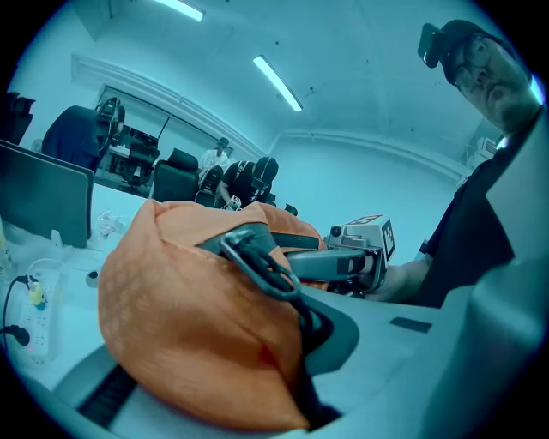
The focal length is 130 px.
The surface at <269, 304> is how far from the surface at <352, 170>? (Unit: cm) 249.7 centimetres.
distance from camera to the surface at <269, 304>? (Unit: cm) 7.3 centimetres.
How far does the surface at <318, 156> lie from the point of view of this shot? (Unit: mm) 2363 millimetres.
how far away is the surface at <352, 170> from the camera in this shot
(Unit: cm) 196.5 centimetres.
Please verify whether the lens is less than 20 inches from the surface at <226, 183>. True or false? False.
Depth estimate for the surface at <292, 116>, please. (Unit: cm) 245.8 centimetres.
